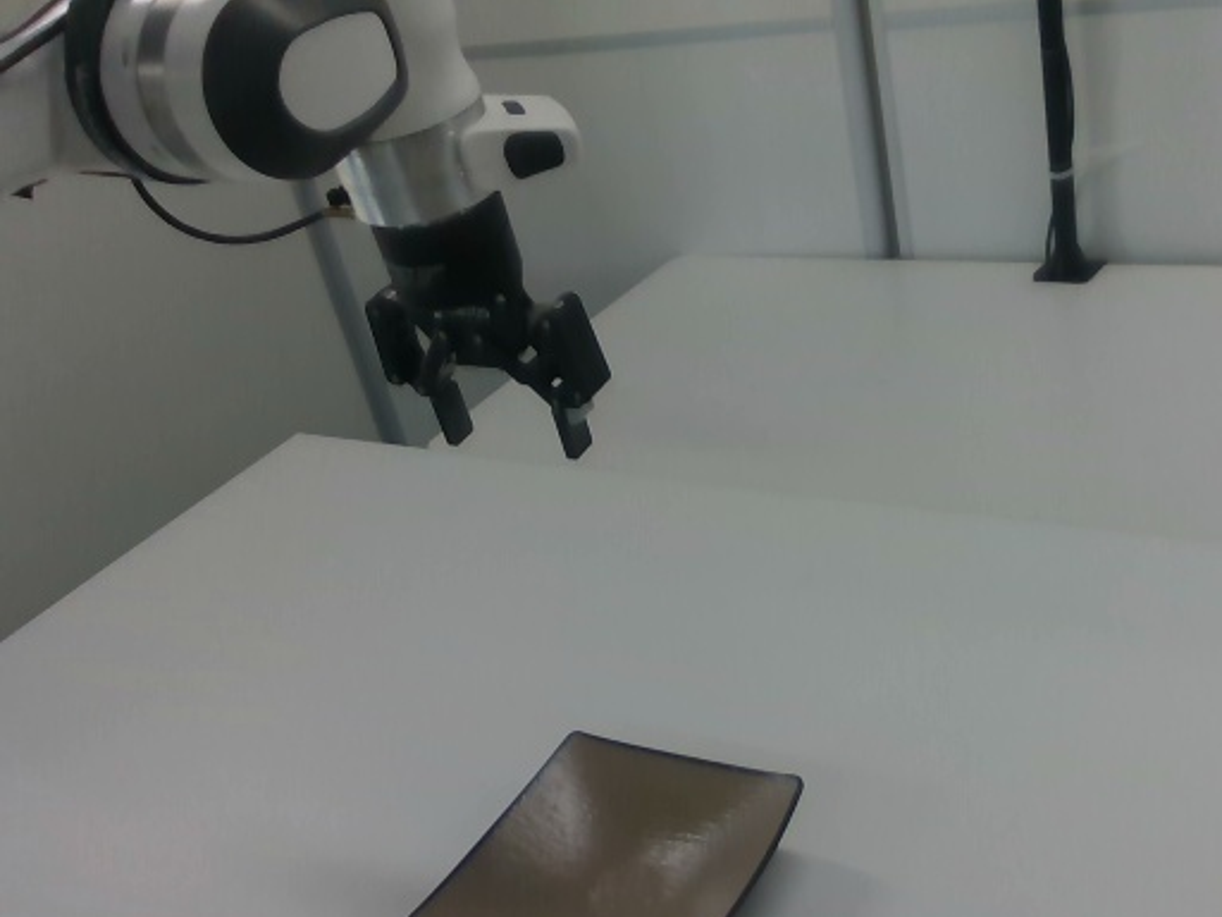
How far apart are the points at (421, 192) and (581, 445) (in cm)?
18.3
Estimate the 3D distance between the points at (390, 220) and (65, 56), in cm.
16.9
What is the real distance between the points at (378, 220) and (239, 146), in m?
0.12
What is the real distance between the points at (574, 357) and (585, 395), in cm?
2.4
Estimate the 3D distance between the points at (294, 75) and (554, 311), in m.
0.20
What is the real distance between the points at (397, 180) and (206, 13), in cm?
13.6
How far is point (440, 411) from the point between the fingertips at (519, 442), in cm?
5.3
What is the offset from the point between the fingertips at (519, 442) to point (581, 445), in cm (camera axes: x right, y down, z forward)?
4.3, 0.4, -3.3
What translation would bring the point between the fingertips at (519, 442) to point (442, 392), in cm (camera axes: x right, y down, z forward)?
-4.7, -3.1, -0.5
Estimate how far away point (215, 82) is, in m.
0.65
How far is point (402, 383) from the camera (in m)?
0.91
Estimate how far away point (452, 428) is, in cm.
92.1
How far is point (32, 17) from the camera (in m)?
0.70
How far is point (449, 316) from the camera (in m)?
0.85
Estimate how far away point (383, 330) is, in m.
0.88
